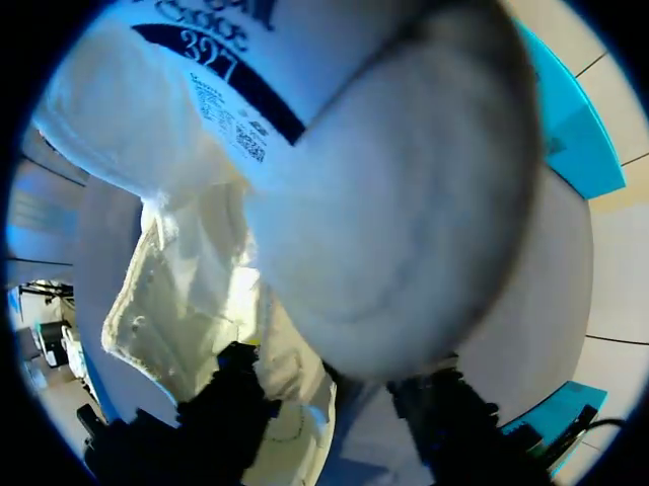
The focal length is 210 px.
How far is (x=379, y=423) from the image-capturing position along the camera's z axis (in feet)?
0.479

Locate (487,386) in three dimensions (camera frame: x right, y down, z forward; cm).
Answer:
(16.6, 15.4, 15.8)

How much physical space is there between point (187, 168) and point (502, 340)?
36.4cm

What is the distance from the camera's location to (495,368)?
16.0cm

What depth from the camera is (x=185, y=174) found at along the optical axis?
15.3 cm

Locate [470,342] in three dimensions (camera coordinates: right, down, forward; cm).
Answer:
(12.4, 8.9, 16.0)

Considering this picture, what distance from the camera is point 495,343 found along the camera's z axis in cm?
16.2

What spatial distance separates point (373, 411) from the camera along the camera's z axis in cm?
14.7

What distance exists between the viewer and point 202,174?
155mm

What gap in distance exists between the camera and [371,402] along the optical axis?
14.8cm

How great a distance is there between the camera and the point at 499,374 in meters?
0.160

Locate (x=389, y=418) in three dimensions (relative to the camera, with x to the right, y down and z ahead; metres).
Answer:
(0.048, 0.157, 0.147)

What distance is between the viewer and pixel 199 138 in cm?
15.3
